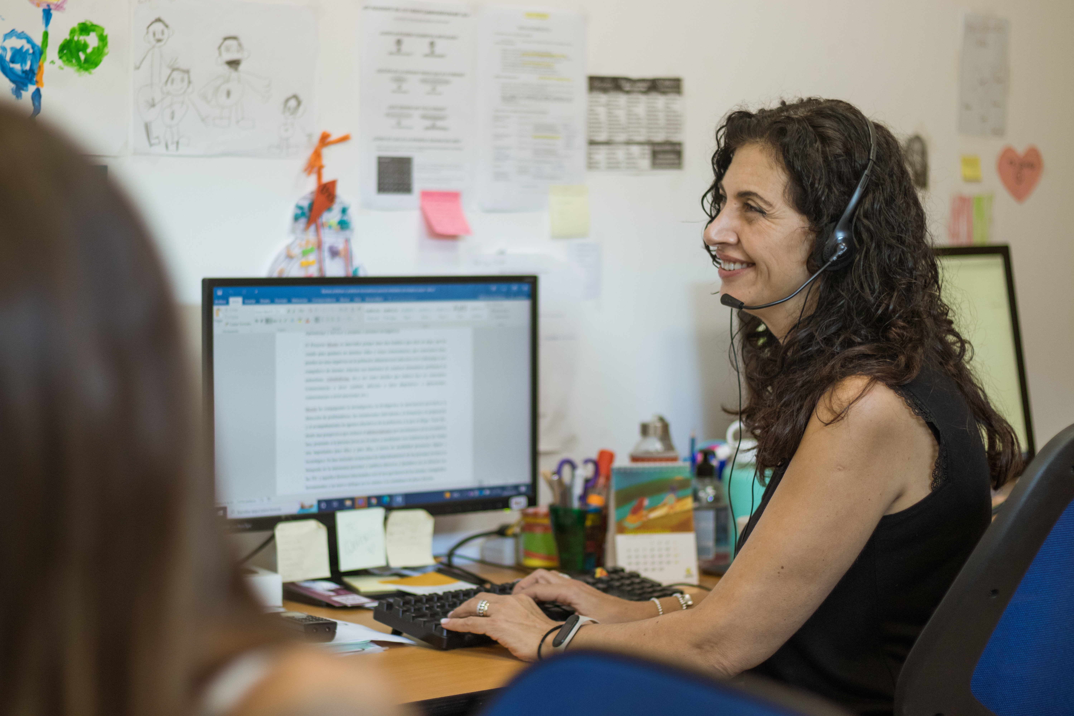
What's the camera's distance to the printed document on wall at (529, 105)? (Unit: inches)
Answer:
~86.0 in
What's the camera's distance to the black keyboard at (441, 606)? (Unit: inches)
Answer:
~71.7 in
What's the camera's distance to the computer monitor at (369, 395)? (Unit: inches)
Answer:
~78.1 in
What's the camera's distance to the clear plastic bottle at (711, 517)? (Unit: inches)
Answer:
~83.5 in
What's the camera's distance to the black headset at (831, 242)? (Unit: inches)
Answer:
~69.1 in
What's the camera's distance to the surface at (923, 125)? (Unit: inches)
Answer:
~100.4 in
